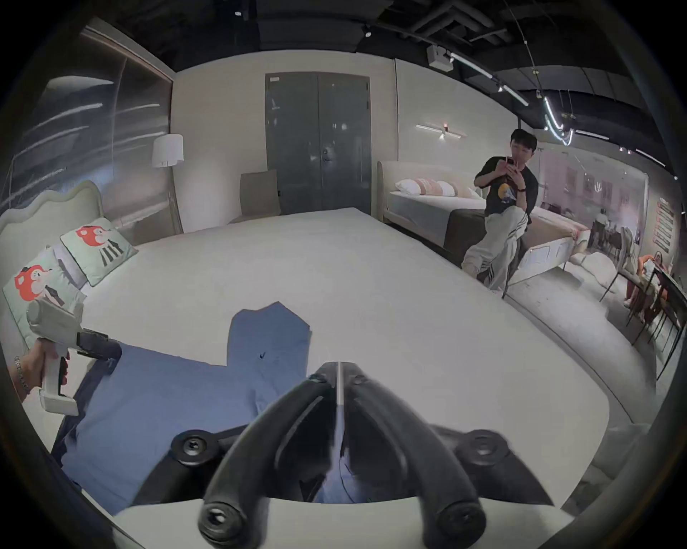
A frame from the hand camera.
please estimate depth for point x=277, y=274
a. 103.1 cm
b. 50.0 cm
b
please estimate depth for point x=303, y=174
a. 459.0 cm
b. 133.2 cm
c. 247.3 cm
c
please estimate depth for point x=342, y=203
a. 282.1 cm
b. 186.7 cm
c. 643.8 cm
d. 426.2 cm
a
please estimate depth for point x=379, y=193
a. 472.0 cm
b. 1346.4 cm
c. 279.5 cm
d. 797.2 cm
c
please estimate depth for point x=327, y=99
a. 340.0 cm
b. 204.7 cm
b
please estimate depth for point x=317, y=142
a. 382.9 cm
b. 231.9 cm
b
